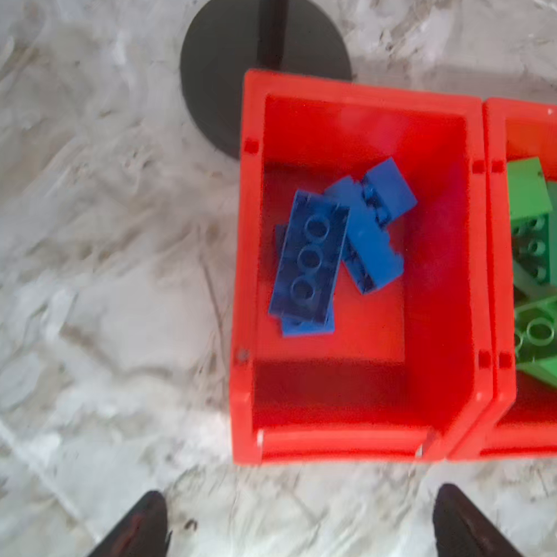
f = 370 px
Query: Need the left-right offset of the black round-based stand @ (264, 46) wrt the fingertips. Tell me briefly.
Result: Looks like 0.7 in left.
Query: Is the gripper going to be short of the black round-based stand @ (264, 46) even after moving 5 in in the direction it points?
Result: yes
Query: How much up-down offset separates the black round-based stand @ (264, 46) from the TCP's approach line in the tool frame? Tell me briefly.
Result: Offset is 4.5 in up.
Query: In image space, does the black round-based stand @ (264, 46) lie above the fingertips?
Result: Yes.
